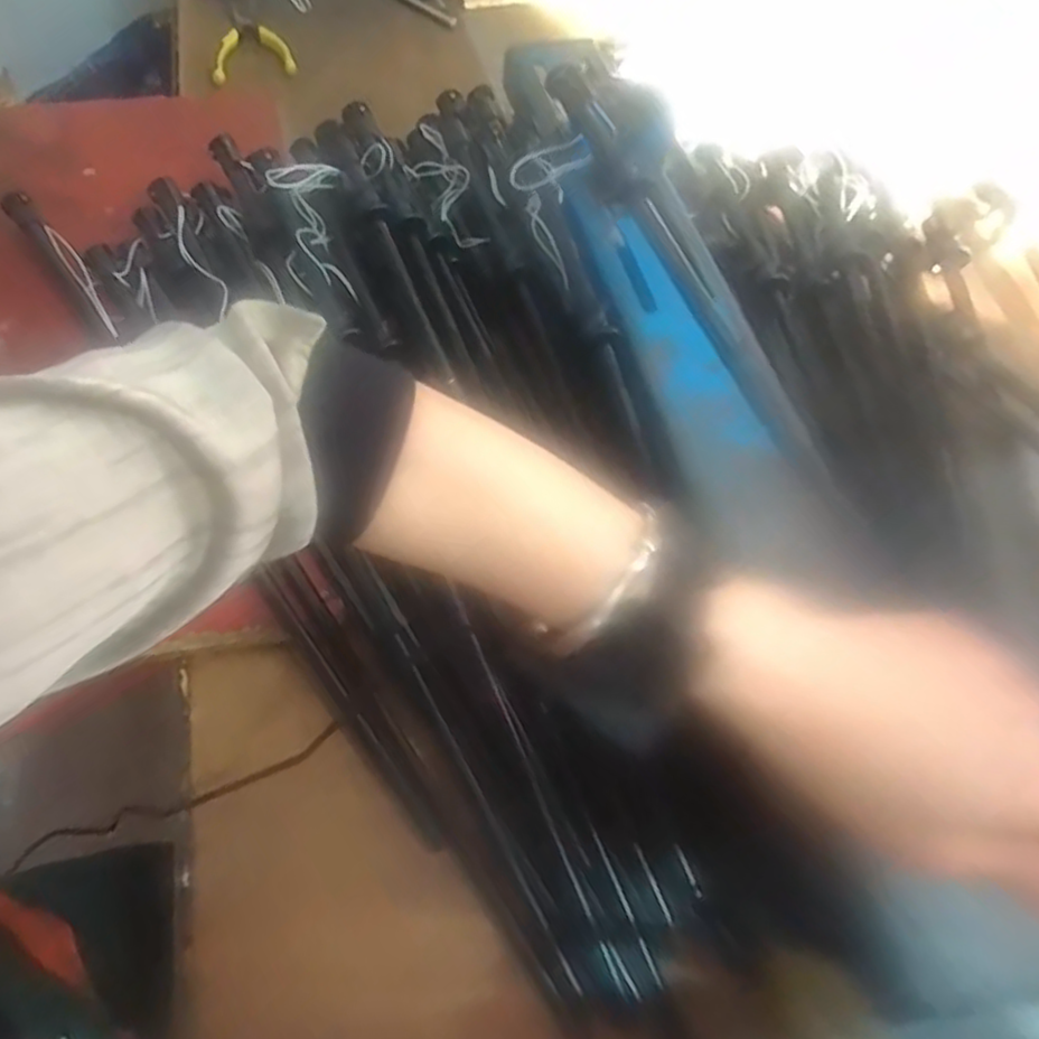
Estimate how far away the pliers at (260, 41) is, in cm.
79.7
